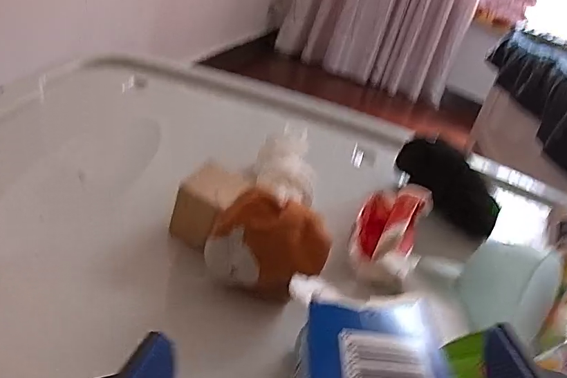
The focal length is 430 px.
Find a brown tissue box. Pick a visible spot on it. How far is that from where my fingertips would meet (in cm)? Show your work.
Where the fingertips would meet: pixel (333, 338), depth ~ 12.9 cm
Brown tissue box: pixel (203, 209), depth ~ 20.8 cm
Forward = object depth - fingertip depth = 20.8 - 12.9 = 7.9 cm
Right of the fingertips ~ -6.4 cm
Down from the fingertips ~ -4.2 cm
Distance = sqrt(forward**2 + right**2 + down**2) = sqrt(7.9**2 + (-6.4)**2 + (-4.2)**2) = 11.0 cm
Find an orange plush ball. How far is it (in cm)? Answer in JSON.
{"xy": [271, 241], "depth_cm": 18.4}
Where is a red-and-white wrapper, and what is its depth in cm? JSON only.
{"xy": [388, 227], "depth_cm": 24.4}
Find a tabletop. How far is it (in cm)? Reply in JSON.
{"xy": [50, 191], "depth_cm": 21.4}
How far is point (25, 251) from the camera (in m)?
0.17
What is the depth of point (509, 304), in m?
0.22
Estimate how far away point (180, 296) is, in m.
0.19
